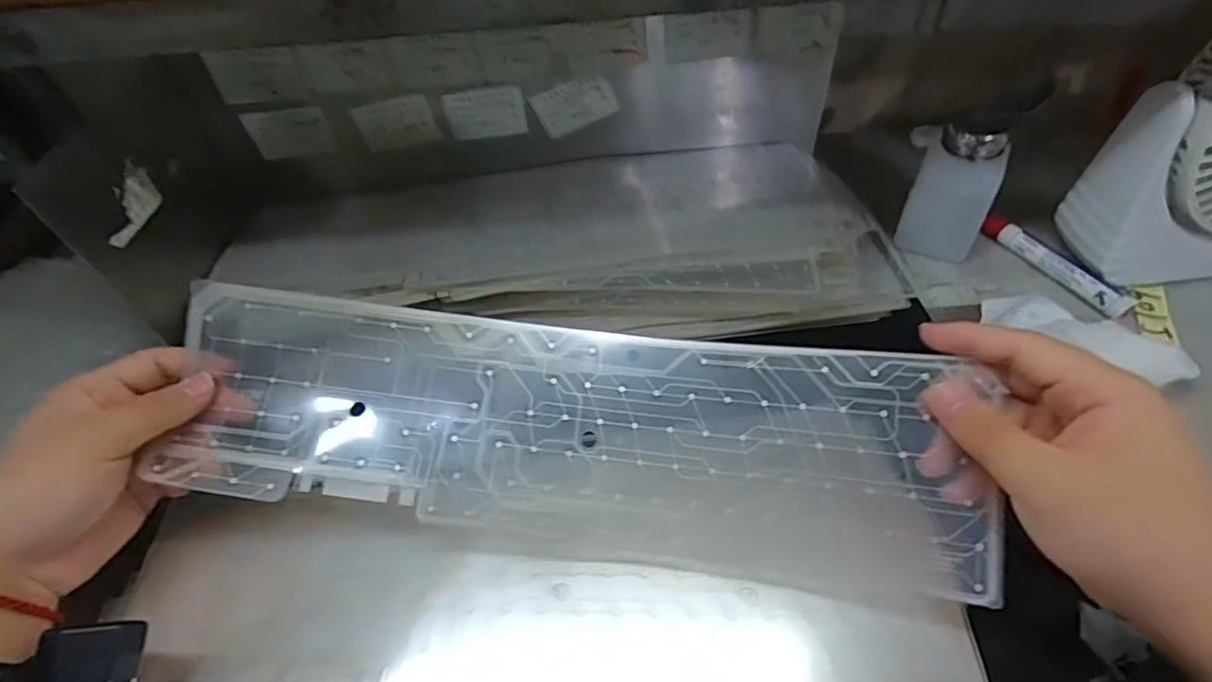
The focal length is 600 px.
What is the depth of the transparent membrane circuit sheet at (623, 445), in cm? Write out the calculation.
Edges: (142, 461), (1004, 550)
Real size ≈ 45.0 cm
Size in the image = √((1004 − 142)² + (550 − 461)²) = 867 px
Distance = focal length × real size / size in the image = 600 × 45.0 / 867 = 31.1 cm
